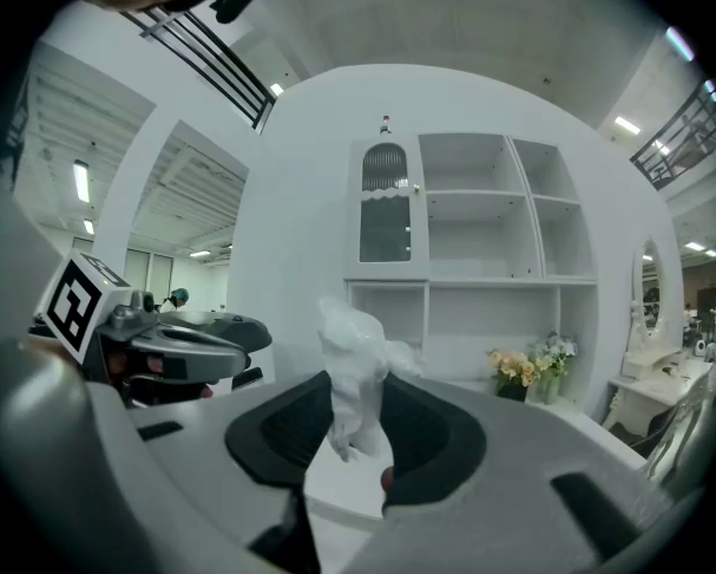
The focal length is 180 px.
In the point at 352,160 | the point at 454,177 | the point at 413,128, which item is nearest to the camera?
the point at 352,160

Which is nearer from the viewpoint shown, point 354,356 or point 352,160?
point 354,356

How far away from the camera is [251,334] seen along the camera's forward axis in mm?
676

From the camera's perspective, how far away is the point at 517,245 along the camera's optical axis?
567 millimetres

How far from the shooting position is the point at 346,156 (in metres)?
0.989

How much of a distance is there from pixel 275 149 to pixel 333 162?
75.4 cm

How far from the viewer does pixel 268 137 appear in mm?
1362

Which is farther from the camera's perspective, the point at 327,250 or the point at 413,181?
the point at 327,250

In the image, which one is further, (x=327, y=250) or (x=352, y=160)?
(x=327, y=250)

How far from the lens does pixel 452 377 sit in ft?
2.341

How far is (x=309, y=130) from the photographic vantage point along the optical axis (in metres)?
1.147

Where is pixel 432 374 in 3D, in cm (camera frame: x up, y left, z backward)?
(-40.9, -34.5, -74.5)

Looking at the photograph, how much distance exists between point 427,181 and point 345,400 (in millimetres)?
1018

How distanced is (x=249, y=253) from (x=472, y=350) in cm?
153.2

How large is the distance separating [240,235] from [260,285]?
1.749 ft

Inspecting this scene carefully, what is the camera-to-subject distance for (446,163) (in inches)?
29.20

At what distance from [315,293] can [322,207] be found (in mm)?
519

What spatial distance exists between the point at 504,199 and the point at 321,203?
936mm

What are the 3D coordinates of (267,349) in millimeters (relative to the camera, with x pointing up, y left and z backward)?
(-292, 426, -757)

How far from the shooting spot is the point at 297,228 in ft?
3.477

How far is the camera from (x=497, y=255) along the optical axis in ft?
2.250

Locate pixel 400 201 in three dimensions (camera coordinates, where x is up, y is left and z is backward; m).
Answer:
(0.310, -0.154, -0.599)

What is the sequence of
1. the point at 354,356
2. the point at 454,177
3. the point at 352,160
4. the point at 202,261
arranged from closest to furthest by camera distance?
the point at 354,356 < the point at 352,160 < the point at 454,177 < the point at 202,261
